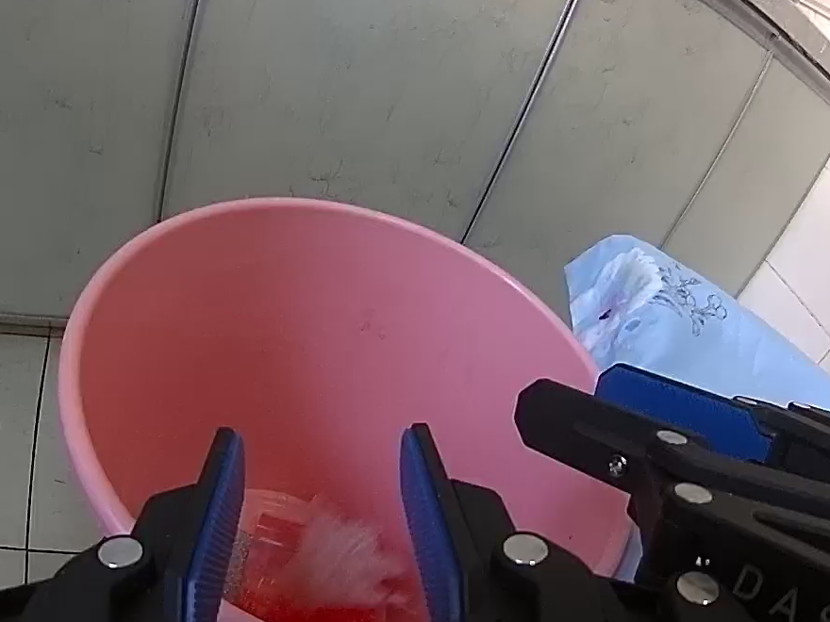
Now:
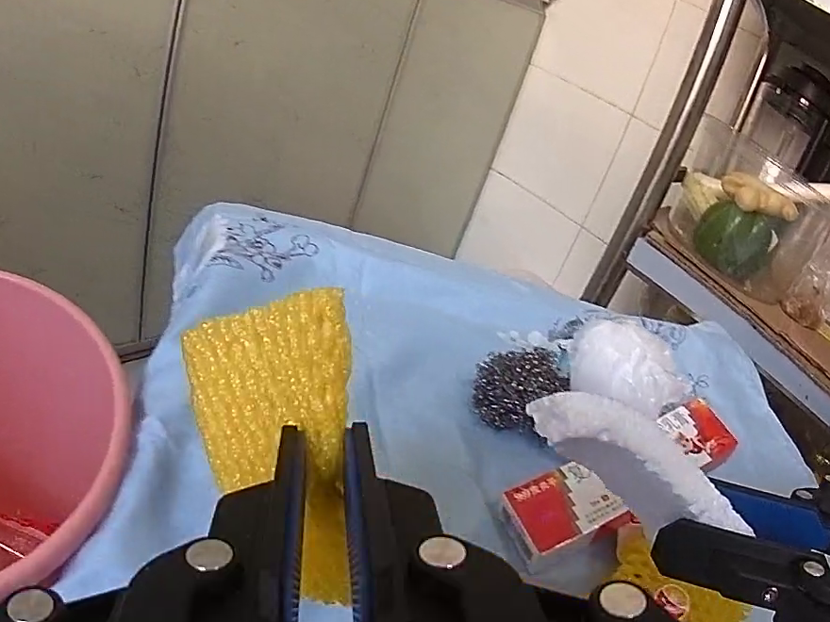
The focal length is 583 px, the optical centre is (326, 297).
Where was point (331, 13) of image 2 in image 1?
[688, 67]
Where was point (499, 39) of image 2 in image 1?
[808, 134]
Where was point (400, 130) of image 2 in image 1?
[708, 200]
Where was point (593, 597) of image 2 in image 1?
on the gripper
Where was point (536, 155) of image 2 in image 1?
[811, 259]
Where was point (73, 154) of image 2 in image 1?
[424, 131]
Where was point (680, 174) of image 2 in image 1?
out of view
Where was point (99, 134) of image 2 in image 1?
[456, 119]
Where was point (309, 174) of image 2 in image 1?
[623, 220]
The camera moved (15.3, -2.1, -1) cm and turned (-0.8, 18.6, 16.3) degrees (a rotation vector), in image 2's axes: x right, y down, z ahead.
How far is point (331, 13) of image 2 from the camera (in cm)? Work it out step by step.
Match in image 1: (688, 67)
Lens distortion: too large to triangulate
Depth: about 74.6 cm
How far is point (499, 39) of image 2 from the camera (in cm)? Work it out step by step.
Match in image 1: (808, 134)
Lens distortion: too large to triangulate
Depth: about 98.7 cm
